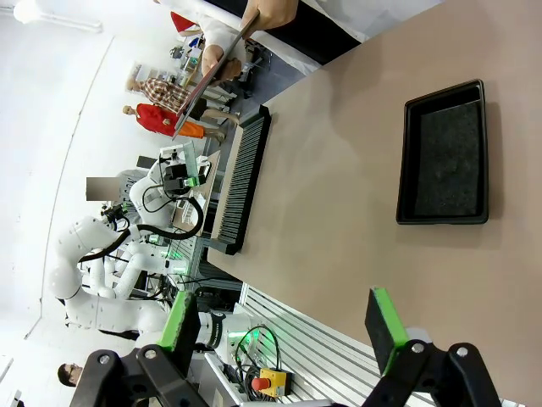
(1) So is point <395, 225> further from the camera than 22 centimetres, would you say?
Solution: yes
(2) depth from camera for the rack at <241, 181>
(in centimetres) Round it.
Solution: about 99 centimetres
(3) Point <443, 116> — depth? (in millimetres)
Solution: about 375 millimetres
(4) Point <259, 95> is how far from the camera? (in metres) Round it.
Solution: about 3.60 metres
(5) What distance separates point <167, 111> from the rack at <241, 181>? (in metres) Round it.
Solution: about 4.04 metres
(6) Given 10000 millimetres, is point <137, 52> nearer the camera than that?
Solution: yes
